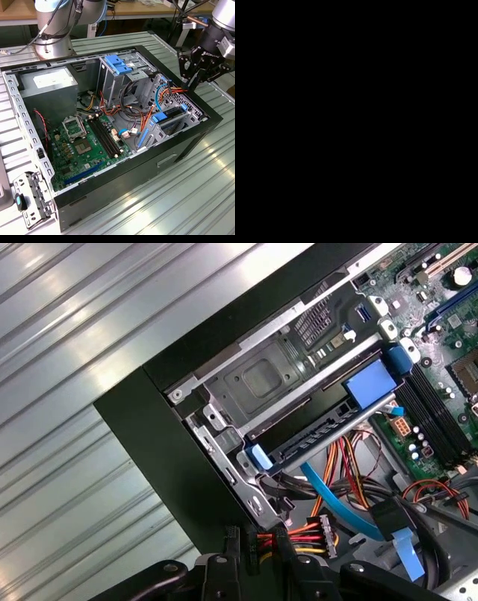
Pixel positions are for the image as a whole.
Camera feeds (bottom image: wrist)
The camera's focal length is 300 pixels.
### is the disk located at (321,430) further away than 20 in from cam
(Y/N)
N

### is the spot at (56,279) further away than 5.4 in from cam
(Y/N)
Y

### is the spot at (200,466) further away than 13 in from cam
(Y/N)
N

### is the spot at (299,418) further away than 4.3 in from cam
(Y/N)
Y

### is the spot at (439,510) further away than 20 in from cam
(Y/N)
N

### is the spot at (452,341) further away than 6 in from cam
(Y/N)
Y

